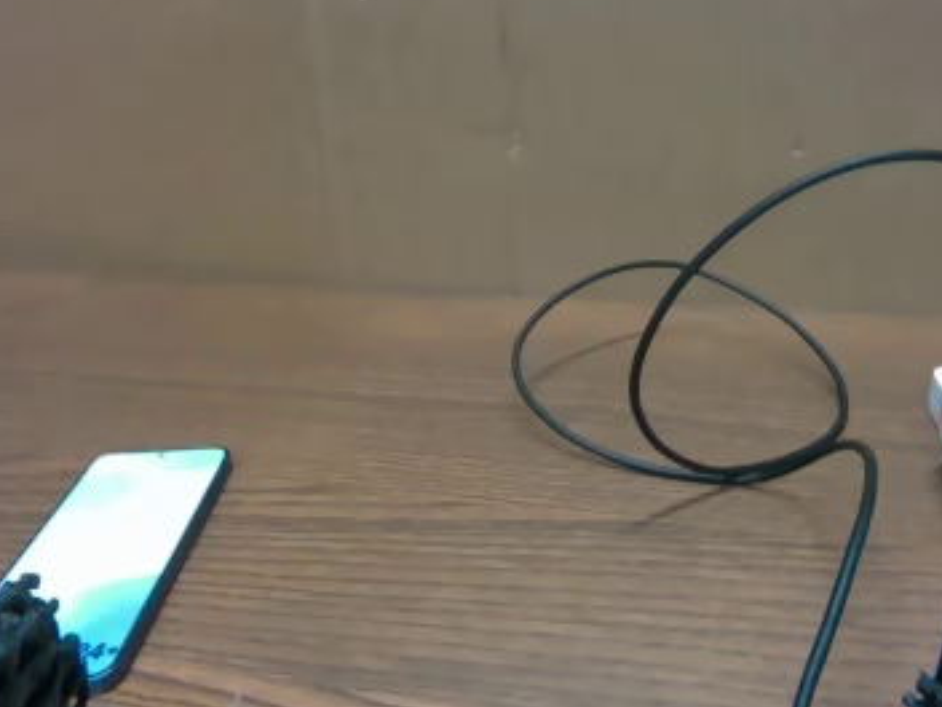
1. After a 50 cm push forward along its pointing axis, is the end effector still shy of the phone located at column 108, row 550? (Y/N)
N.
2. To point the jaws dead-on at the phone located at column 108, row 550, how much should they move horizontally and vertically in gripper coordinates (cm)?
Left by 18.8 cm, down by 18.3 cm.
